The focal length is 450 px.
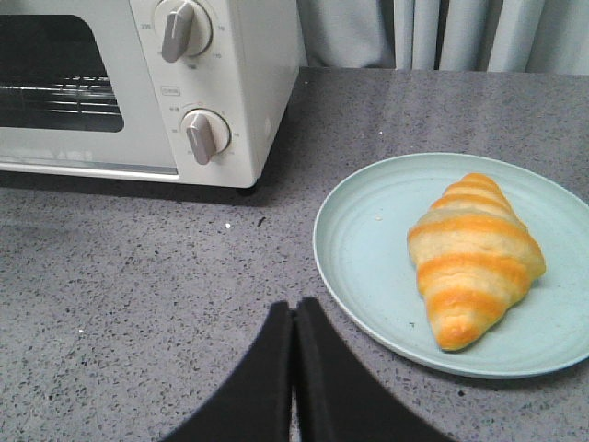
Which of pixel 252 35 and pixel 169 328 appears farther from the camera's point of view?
pixel 252 35

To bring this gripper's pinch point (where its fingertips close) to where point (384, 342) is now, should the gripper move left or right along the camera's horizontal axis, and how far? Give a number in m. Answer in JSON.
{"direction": "right", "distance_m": 0.048}

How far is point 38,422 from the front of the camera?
0.825 feet

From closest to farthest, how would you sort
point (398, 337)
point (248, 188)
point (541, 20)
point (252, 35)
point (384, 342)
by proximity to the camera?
1. point (384, 342)
2. point (398, 337)
3. point (252, 35)
4. point (248, 188)
5. point (541, 20)

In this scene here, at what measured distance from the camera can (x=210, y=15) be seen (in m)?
0.27

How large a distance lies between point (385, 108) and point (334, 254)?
9.29 inches

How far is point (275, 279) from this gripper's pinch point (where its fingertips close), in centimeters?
20.5

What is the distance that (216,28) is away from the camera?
0.28 metres

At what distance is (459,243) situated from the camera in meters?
0.28

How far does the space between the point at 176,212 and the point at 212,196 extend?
34mm

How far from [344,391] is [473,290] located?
0.697 ft

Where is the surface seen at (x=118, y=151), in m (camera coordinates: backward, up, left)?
(-0.367, 0.048, 0.146)

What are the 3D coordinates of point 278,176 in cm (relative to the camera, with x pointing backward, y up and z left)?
(-41.3, 3.2, 1.8)

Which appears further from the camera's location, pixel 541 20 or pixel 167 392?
pixel 541 20

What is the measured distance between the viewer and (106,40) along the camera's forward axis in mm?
315

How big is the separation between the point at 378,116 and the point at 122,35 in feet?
0.89

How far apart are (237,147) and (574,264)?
0.25 meters

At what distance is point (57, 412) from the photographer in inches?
10.06

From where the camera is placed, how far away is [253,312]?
0.983 ft

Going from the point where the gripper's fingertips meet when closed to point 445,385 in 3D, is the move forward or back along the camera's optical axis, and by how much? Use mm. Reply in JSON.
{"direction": "forward", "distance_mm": 140}

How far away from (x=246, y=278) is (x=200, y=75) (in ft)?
0.47

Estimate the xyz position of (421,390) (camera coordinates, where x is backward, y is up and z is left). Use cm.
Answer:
(-25.5, -10.1, -6.9)

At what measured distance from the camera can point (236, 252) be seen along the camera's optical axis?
1.121 feet

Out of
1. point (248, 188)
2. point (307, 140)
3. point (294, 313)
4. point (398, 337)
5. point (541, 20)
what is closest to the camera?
point (294, 313)

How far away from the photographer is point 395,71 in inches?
22.29

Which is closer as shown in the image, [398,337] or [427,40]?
[398,337]

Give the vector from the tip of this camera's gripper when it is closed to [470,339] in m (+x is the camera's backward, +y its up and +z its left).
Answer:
(-0.141, -0.041, -0.097)
